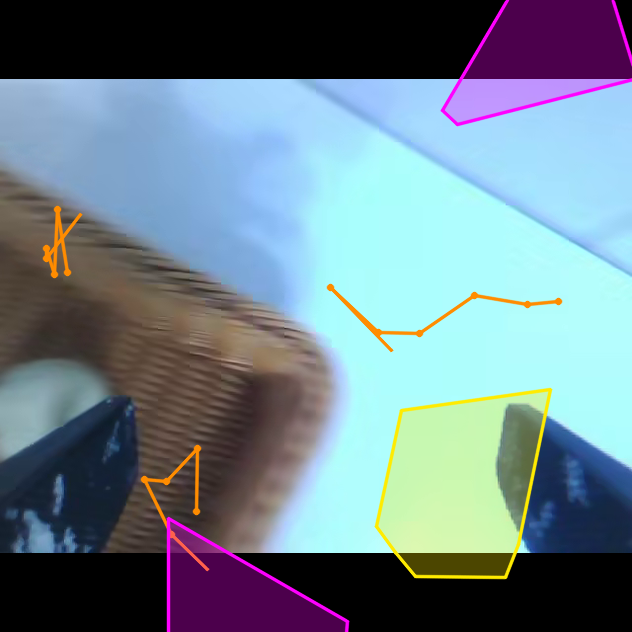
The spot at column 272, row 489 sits 245 millimeters from the camera.
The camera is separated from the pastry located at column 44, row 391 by 264 millimeters.
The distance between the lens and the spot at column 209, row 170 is 317 millimeters.
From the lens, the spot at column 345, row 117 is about 329 millimeters away.
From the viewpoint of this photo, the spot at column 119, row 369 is 290 millimeters away.
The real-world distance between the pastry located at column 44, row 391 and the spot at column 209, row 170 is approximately 157 millimeters.
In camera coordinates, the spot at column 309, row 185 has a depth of 322 millimeters.
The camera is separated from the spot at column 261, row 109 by 324 millimeters.
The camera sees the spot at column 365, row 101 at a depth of 319 millimeters.
